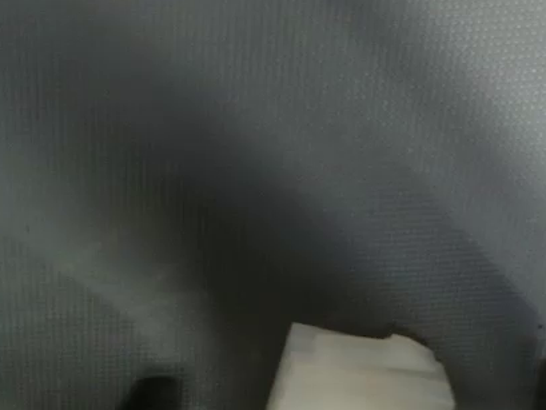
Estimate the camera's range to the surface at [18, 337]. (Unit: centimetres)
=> 11.9
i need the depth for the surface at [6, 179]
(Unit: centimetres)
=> 10.9
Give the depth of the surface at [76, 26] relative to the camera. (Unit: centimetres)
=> 10.0
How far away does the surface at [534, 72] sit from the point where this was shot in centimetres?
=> 9.9
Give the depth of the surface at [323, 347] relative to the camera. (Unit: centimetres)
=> 10.9
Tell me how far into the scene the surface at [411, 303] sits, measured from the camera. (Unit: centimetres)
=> 11.4
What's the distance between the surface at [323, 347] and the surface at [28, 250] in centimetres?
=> 4.2
